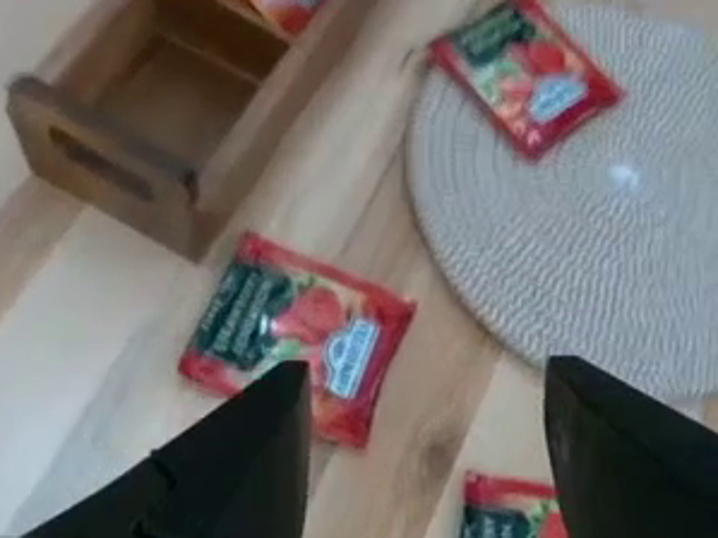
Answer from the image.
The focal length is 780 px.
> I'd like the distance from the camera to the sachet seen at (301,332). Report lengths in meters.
Looks like 0.300 m.
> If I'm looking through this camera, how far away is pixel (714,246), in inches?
13.7 in or so.
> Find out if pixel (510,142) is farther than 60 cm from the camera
no
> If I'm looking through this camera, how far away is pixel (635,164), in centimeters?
Its depth is about 35.4 cm.
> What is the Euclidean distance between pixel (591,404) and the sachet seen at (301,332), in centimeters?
About 21.8 cm, straight-line.
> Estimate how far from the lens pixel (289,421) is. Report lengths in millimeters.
The depth is 87 mm.
